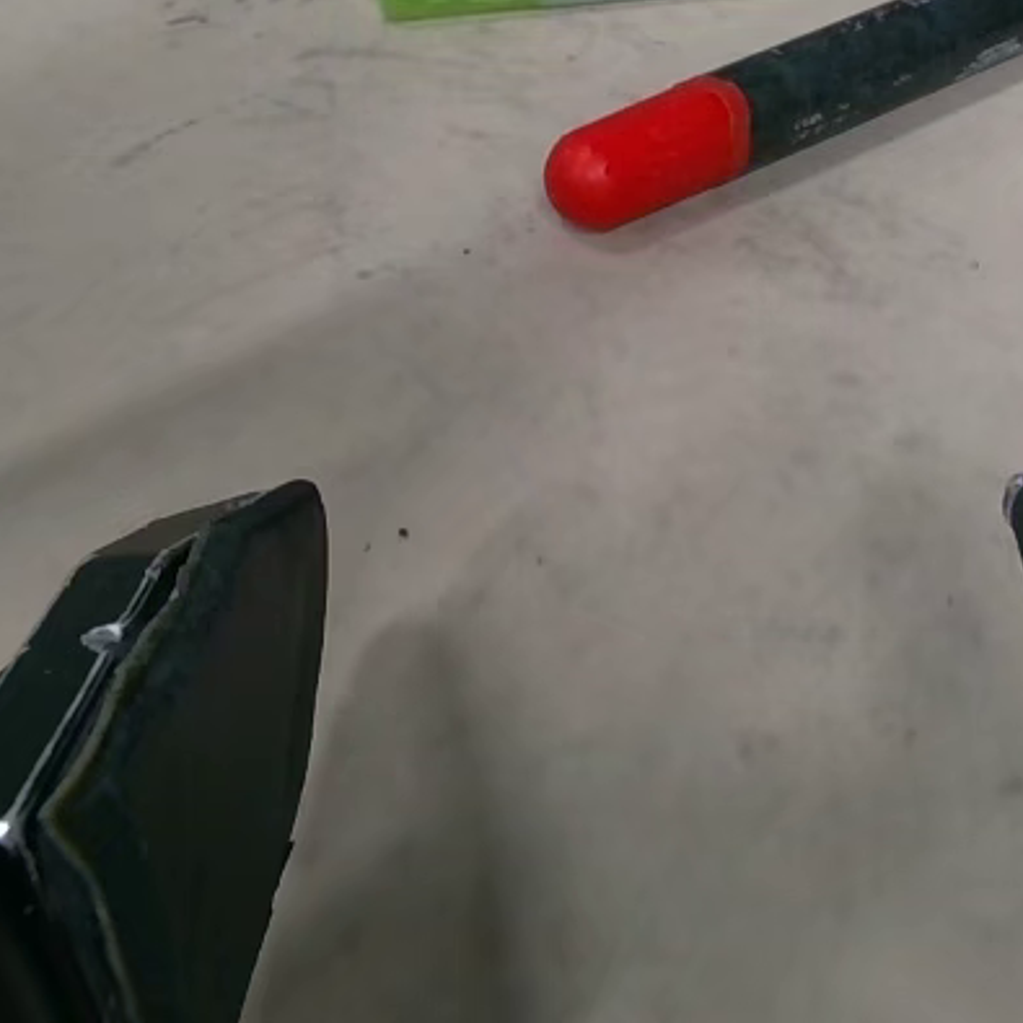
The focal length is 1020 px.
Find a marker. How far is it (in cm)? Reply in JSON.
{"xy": [731, 120], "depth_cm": 15.9}
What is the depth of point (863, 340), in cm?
13.9
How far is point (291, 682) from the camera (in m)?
0.08
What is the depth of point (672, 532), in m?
0.12
